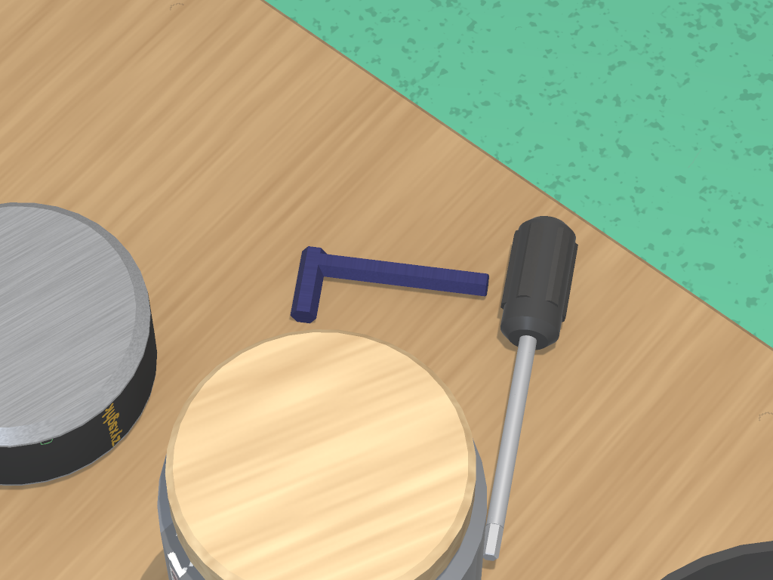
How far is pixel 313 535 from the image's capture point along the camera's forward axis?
0.612 meters

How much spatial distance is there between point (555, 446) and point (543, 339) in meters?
0.034

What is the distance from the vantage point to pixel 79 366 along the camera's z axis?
2.473 ft

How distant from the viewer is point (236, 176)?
32.66 inches

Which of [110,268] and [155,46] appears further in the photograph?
[155,46]

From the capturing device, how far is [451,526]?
0.613 m

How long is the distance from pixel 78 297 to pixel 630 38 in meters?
0.983

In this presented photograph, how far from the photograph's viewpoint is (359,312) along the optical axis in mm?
804

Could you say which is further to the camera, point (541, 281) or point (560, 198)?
point (560, 198)

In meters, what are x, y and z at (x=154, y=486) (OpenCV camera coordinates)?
(-0.071, 0.060, 0.773)

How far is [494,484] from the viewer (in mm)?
761

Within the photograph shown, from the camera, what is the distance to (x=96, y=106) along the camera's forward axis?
0.843m

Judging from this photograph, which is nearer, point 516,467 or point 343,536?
point 343,536

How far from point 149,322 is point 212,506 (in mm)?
160

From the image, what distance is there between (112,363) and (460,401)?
11.1 cm

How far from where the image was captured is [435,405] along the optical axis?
2.065ft

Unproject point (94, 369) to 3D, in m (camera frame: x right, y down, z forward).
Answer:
(-0.087, 0.024, 0.753)
